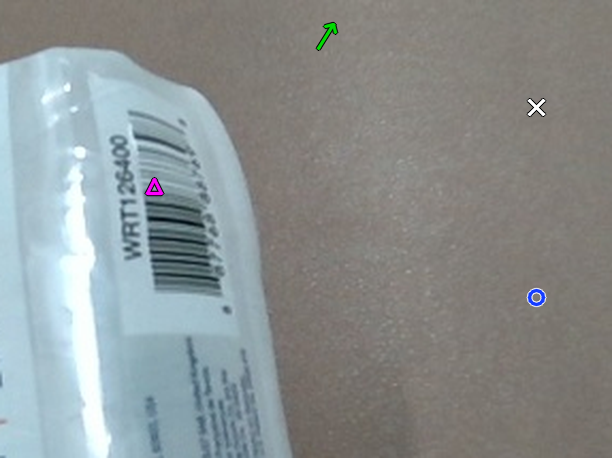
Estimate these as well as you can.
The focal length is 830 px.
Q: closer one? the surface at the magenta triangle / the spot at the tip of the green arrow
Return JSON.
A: {"answer": "surface at the magenta triangle"}
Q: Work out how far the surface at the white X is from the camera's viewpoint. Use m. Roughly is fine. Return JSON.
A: {"answer_m": 0.21}
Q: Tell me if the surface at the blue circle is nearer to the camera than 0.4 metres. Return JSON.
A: {"answer": true}
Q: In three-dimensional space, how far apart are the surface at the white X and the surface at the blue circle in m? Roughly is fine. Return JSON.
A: {"answer_m": 0.05}
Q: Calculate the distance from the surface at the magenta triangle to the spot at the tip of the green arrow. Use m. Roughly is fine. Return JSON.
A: {"answer_m": 0.10}
